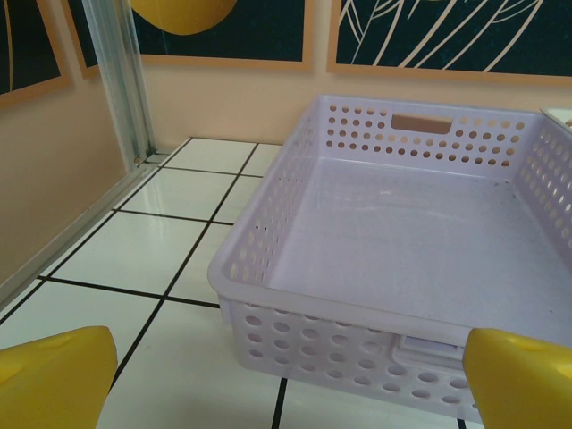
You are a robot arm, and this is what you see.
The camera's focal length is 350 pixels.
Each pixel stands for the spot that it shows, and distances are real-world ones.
The estimated distance from the spot at (152, 333) to the spot at (341, 298) is 13cm.
Comparing the spot at (261, 58) and the spot at (15, 403), the smaller distance from the camera belongs to the spot at (15, 403).
Seen from the camera, the spot at (152, 333) lies at a depth of 24cm.
Of the spot at (511, 408) and the spot at (289, 144), the one sitting further away is the spot at (289, 144).
The z-distance from the camera to the spot at (367, 25) is 41cm.
In camera coordinates, the spot at (341, 298) has a depth of 26cm.
